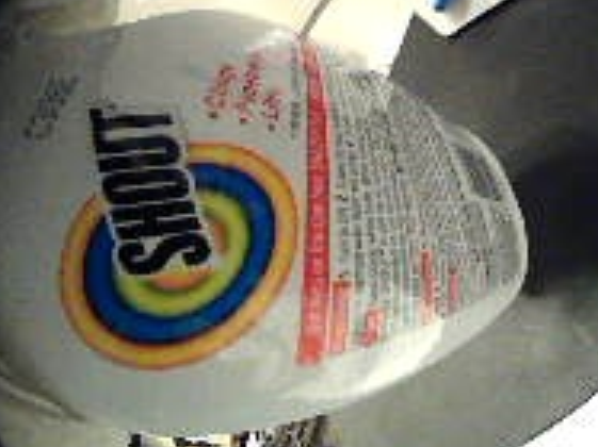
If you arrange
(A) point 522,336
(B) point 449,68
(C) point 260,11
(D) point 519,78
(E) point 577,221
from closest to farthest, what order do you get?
(E) point 577,221, (A) point 522,336, (D) point 519,78, (B) point 449,68, (C) point 260,11

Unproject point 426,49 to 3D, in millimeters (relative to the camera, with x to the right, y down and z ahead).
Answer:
(169, -260, 264)

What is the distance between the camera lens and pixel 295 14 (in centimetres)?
79.1

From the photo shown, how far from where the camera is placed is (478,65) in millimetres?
173

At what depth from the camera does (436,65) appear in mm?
240

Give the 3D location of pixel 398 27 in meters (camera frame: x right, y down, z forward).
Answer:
(0.280, -0.658, 0.598)

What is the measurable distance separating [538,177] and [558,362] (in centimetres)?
12.8

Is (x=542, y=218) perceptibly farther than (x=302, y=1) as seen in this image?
No

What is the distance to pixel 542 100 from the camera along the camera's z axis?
0.348ft

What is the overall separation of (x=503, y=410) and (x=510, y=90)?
0.863 feet

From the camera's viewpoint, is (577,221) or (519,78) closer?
(577,221)

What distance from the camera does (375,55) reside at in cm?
84.1

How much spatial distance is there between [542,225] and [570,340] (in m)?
0.079

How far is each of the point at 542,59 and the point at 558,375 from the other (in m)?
0.249

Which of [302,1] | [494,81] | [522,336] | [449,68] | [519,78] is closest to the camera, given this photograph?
[522,336]

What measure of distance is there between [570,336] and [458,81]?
0.268m

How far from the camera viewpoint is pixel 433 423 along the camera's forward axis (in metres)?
0.148

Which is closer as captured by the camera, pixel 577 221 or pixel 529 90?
pixel 577 221

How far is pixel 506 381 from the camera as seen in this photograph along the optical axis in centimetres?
10.2

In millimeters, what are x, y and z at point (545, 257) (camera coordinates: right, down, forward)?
(152, 24, 98)

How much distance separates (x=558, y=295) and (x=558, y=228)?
0.044m

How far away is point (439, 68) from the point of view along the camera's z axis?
0.766 feet

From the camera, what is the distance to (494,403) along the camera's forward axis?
105mm
